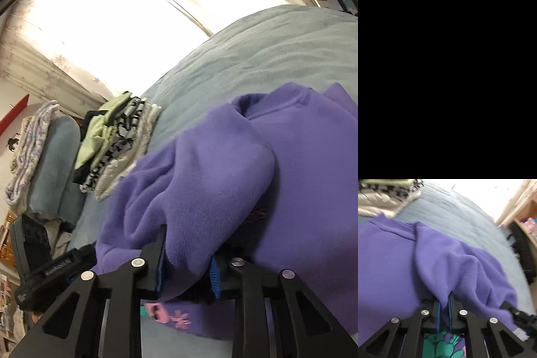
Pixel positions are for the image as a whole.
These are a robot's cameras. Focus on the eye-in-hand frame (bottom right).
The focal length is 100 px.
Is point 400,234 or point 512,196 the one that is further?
point 512,196

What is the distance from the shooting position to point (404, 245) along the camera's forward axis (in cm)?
17.4

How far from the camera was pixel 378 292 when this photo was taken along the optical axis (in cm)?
11.4

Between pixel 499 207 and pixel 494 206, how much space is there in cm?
9.0

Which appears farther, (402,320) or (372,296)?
(372,296)

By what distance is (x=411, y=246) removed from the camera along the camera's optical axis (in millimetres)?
177

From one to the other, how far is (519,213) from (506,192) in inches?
16.32

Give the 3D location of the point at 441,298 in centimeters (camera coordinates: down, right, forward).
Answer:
(3.3, -0.6, 10.5)

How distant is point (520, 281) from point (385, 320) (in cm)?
66.7

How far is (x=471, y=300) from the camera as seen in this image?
116mm

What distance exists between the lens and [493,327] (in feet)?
0.201

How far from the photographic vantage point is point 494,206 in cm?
131.5

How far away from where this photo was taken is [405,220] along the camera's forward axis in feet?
0.914

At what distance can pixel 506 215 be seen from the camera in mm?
1362

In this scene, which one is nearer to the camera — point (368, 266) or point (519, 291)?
point (368, 266)

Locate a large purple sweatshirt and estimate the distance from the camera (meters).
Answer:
(372, 267), 0.126 meters

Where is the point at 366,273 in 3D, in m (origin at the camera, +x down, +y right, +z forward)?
(0.008, -0.126, 0.117)

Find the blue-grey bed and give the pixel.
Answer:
(447, 210)

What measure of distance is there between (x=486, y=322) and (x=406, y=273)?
129 millimetres
